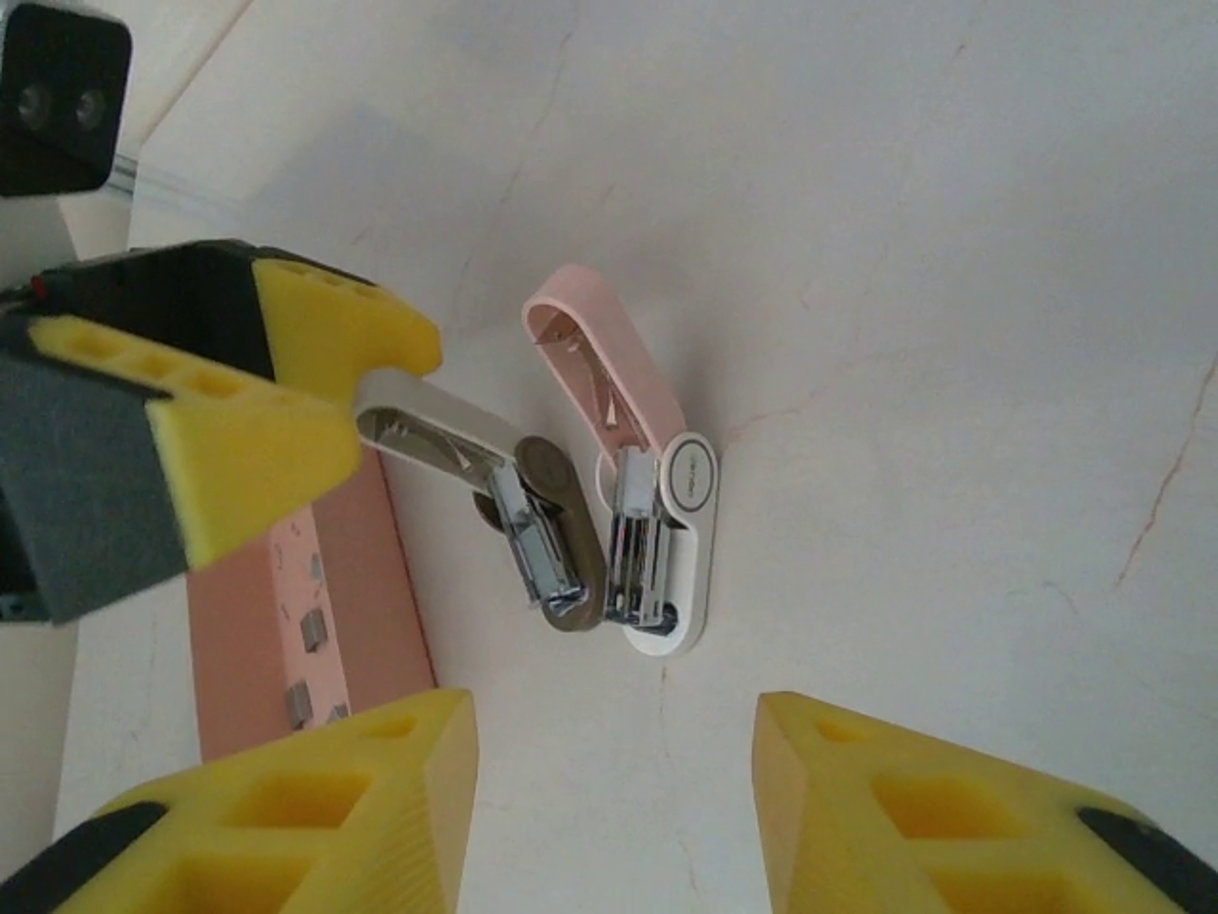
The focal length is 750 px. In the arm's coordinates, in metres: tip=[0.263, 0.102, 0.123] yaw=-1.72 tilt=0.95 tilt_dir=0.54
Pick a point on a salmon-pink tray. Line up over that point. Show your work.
Salmon-pink tray: pixel (381, 638)
Going straight down, the gripper lands at: (933, 676)
Error right in the image ≈ -0.201 m
Error up in the image ≈ 0.005 m
Image right, in the arm's axes = (cos(yaw), sin(yaw)) = (cos(-1.72), sin(-1.72)) = (-0.149, -0.989)
Image up, in the arm's axes = (-sin(yaw), cos(yaw)) = (0.989, -0.149)
Move = error right · image right + error up · image up = -0.201 · (-0.149, -0.989) + 0.005 · (0.989, -0.149) = (0.035, 0.198) m
Target = tip + move = (0.263, 0.102) + (0.035, 0.198) = (0.298, 0.300) m
Length of the move = √(0.035² + 0.198²) = 0.201 m
Lined up before the move (within 0.02 m)? 0.201 ≥ 0.02, so no
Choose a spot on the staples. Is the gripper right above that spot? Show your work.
Staples: pixel (305, 625)
Going straight down, the gripper lands at: (933, 676)
Error right in the image ≈ -0.300 m
Error up in the image ≈ 0.009 m
Image right, in the arm's axes = (cos(yaw), sin(yaw)) = (cos(-1.72), sin(-1.72)) = (-0.149, -0.989)
Image up, in the arm's axes = (-sin(yaw), cos(yaw)) = (0.989, -0.149)
Move = error right · image right + error up · image up = -0.300 · (-0.149, -0.989) + 0.009 · (0.989, -0.149) = (0.054, 0.295) m
Target = tip + move = (0.263, 0.102) + (0.054, 0.295) = (0.317, 0.397) m
Length of the move = √(0.054² + 0.295²) = 0.300 m
Lined up (within 0.02 m)? 0.300 ≥ 0.02, so no
